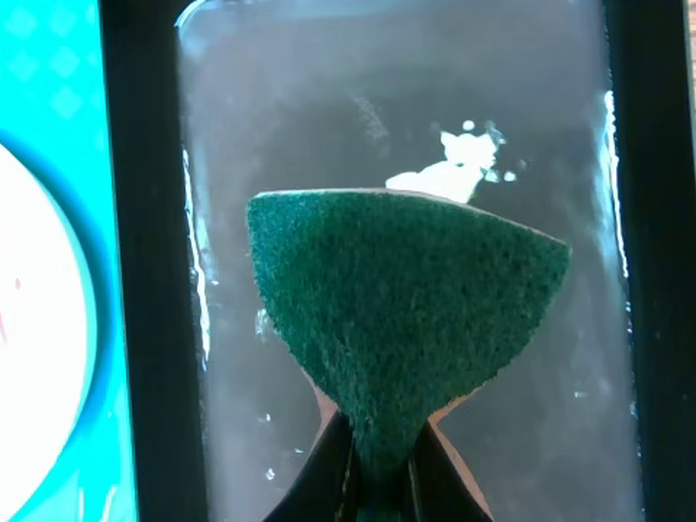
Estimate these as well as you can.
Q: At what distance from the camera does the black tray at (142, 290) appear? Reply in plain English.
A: The camera's distance to the black tray at (142, 290) comes out to 6.8in.
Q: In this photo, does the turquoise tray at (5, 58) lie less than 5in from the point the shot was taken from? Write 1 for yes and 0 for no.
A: 0
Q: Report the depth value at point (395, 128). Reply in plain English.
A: The estimated depth of point (395, 128) from the camera is 7.5in.
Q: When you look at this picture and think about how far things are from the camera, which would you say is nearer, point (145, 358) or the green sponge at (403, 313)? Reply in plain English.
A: Comparing point (145, 358) with the green sponge at (403, 313), the nearer to the camera is the green sponge at (403, 313).
